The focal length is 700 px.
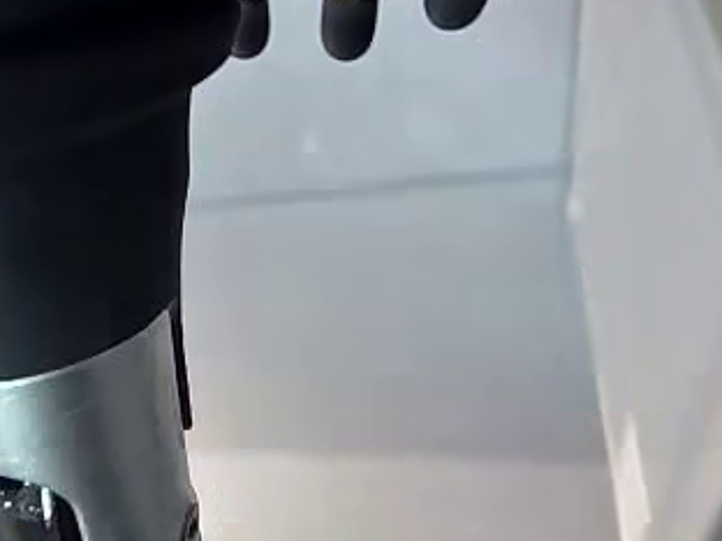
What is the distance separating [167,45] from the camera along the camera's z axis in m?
0.053

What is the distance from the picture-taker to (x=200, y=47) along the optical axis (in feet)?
0.182

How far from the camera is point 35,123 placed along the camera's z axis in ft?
0.162

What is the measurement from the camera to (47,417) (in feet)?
0.203

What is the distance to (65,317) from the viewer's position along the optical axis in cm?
5.9

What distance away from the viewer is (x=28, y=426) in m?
0.061

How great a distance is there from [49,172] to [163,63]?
0.013 meters

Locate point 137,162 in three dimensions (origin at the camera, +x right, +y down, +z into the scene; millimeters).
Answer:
(-19, -9, 57)

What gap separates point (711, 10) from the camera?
283 mm

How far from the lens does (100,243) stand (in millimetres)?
58

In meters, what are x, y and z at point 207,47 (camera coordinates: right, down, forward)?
(-0.013, -0.019, 0.056)

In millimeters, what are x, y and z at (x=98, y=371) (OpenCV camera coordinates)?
(-24, 9, 63)

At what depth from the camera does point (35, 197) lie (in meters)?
0.053

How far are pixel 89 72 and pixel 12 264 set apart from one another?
0.017 meters
